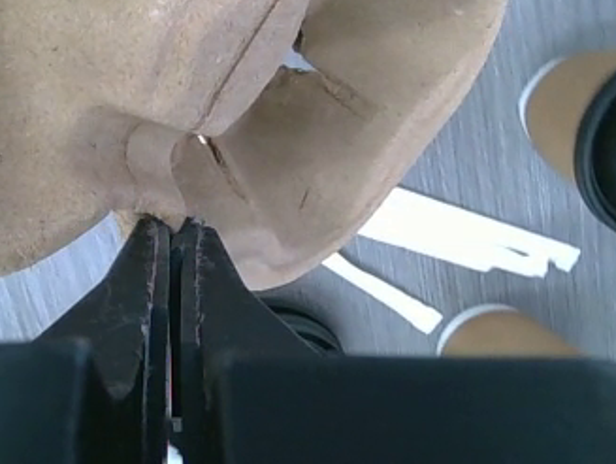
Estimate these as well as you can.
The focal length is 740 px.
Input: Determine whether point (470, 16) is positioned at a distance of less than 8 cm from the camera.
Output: No
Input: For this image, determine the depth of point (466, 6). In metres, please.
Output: The camera is 0.14 m from point (466, 6).
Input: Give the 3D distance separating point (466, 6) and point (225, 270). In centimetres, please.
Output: My estimate is 7 cm.
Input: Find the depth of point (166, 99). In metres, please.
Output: Close to 0.12 m.
